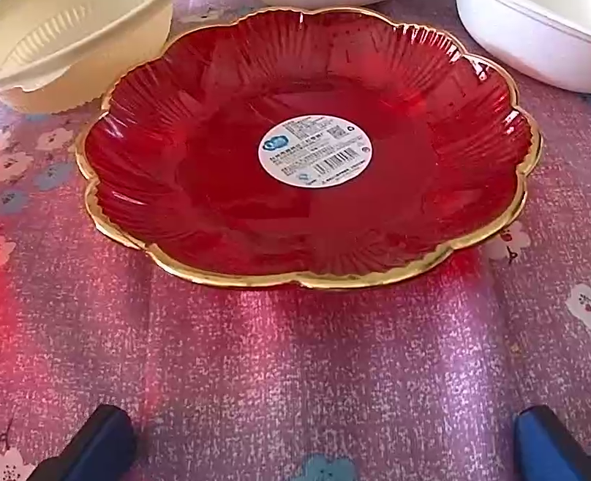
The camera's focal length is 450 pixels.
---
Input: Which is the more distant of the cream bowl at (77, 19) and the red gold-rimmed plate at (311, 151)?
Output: cream bowl
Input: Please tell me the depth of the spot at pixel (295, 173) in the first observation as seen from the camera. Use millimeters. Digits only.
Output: 166
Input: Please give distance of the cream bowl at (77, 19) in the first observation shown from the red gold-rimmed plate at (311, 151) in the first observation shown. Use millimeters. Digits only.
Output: 213
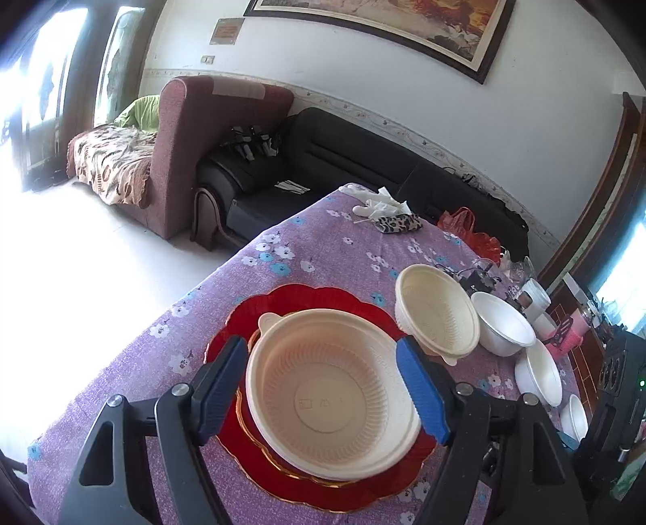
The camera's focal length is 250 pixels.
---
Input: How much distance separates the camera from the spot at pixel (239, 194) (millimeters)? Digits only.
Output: 1133
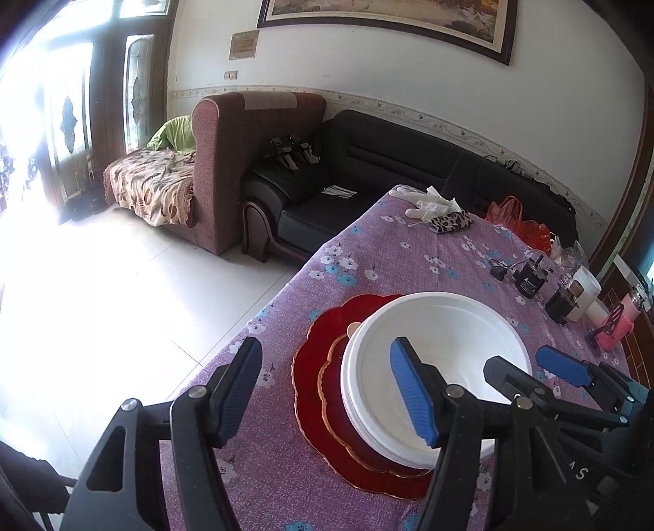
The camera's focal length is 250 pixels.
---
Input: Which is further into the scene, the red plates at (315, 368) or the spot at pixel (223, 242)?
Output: spot at pixel (223, 242)
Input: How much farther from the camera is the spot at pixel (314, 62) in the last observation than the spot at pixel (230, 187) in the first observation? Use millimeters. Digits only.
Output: 1214
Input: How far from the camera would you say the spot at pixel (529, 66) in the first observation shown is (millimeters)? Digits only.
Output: 193
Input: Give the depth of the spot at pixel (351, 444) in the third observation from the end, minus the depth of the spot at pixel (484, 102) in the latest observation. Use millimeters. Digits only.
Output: -984
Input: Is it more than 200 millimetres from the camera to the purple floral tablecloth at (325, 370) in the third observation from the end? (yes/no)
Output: No.
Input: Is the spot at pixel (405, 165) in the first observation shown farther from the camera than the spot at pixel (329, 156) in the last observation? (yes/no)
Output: No.
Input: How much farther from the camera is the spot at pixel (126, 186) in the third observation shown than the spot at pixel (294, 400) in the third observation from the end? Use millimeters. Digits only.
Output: 1284
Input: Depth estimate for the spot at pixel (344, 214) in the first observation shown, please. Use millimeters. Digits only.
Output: 153
